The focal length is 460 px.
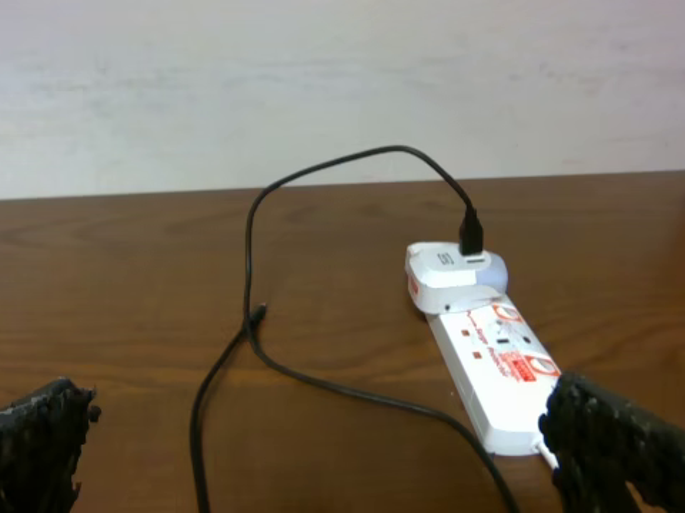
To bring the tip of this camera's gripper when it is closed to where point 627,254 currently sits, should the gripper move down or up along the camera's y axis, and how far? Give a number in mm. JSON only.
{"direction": "up", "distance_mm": 36}

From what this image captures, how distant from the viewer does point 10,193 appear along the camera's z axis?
58.1cm

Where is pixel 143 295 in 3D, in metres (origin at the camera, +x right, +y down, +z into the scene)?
(-0.182, 0.036, 0.411)

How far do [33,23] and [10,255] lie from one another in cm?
26.1

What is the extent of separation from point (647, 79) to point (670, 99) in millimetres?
47

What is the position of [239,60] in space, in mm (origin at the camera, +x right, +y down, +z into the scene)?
(-122, -230, 534)

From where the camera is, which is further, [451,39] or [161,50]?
[451,39]

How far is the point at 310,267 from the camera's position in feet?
1.499

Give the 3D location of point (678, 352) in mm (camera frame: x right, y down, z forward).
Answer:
(249, 72, 363)

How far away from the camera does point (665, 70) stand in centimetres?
60.3

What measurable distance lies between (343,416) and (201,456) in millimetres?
92

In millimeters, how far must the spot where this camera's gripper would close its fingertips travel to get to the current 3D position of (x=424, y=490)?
201

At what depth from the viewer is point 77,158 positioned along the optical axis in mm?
569

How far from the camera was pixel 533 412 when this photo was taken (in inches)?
10.94

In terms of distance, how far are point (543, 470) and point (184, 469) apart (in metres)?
0.208

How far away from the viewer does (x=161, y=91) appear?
541mm

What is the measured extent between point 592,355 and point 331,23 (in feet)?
1.405

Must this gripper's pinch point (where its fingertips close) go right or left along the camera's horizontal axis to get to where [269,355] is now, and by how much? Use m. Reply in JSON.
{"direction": "left", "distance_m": 0.049}

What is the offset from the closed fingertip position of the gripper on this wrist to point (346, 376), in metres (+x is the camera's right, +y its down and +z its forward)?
(0.010, 0.052, 0.239)

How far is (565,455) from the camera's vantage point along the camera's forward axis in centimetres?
8.7

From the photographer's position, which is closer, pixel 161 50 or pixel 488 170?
pixel 161 50

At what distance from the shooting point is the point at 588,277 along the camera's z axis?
44.9cm

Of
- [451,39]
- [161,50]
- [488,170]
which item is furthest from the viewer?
[488,170]

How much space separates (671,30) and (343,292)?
519 mm

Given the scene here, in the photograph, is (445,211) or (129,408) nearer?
(129,408)

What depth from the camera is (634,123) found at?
636 millimetres

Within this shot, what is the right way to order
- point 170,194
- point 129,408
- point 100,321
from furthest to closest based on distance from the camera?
point 170,194, point 100,321, point 129,408
